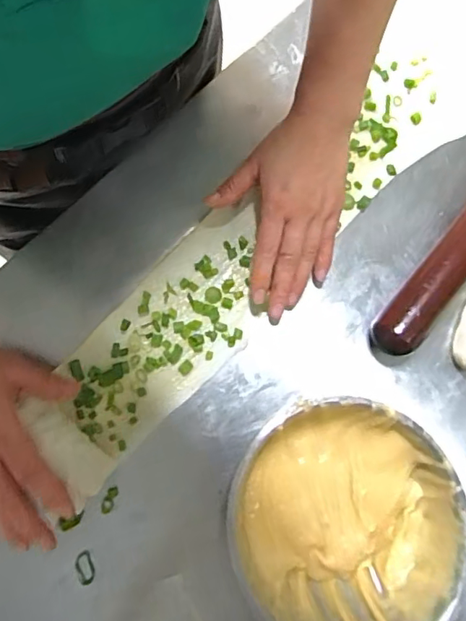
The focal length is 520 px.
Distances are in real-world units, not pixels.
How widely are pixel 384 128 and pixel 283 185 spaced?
0.480 ft

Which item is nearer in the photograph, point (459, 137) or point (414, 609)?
point (414, 609)

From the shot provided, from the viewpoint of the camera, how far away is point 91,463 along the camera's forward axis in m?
0.423

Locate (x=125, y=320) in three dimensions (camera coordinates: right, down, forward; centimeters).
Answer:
(-9.4, 0.8, 45.7)

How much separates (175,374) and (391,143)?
29.4 centimetres

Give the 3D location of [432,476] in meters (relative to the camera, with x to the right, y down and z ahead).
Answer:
(0.145, 0.119, 0.432)

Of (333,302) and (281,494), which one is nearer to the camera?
(281,494)

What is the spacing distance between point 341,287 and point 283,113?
17.6cm

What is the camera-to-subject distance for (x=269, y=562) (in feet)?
1.412

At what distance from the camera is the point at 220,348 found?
46.7 centimetres

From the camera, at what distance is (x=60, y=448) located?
0.413 m

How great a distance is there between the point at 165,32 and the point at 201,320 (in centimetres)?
25.4

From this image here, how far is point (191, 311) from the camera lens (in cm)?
46.5

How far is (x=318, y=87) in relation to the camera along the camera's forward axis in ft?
1.284

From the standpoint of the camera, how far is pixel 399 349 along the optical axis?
460 millimetres

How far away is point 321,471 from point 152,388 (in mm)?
148

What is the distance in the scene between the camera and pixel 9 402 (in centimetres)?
39.2

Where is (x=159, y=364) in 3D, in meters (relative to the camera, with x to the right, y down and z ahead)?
(-0.064, 0.044, 0.459)

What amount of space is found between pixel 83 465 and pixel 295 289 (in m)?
0.221

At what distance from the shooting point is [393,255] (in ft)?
1.602

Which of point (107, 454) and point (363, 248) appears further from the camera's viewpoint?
point (363, 248)
